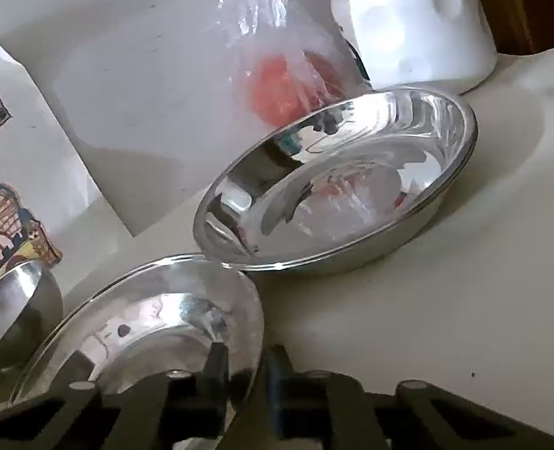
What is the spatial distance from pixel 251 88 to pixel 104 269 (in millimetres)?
187

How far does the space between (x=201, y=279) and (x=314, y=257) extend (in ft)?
0.173

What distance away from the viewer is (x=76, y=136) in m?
0.331

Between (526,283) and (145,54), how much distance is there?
31.6 cm

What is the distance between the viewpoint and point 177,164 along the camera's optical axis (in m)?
0.371

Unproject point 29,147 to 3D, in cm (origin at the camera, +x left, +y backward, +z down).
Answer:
(19.9, -31.5, -6.5)

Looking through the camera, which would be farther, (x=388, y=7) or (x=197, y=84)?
(x=197, y=84)

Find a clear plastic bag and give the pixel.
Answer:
(258,12)

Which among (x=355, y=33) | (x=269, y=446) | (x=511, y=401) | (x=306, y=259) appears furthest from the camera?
(x=355, y=33)

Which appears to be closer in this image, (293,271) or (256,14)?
(293,271)

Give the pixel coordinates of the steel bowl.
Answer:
(1, 330)

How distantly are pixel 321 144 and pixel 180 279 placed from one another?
0.441ft

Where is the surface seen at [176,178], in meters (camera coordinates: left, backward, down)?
(0.086, -0.374, -0.040)

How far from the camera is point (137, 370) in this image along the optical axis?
0.186 meters

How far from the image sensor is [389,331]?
6.53 inches

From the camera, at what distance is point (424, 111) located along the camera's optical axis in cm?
24.2

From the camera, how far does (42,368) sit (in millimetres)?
189

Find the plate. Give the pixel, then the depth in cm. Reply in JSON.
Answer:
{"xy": [145, 336], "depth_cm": 19.8}

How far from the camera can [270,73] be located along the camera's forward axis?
306 millimetres

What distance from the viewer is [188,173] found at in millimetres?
377
